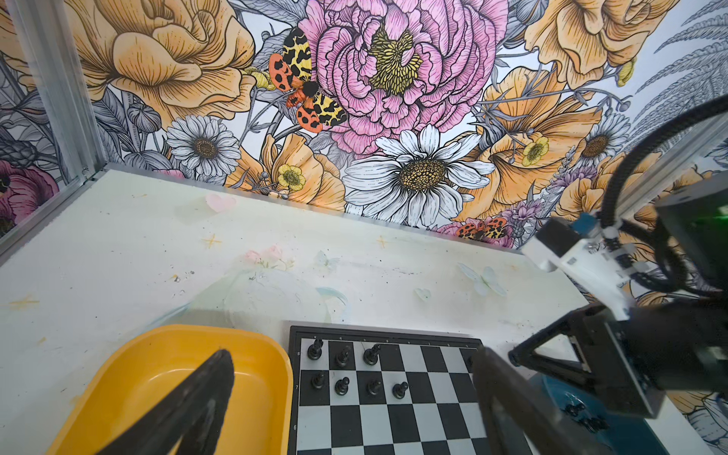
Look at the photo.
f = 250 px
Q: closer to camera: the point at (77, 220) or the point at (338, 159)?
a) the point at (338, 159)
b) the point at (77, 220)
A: b) the point at (77, 220)
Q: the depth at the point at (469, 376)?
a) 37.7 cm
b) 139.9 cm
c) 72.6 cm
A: a) 37.7 cm
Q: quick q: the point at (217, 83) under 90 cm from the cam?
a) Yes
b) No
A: a) Yes
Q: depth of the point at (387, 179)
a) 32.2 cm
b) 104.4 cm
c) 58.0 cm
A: c) 58.0 cm
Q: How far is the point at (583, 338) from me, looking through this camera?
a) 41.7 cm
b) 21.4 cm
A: b) 21.4 cm
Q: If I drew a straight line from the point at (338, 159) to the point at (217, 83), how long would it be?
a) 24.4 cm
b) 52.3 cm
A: a) 24.4 cm
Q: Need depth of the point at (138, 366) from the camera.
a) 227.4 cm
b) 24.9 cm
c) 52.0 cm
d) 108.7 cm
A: b) 24.9 cm
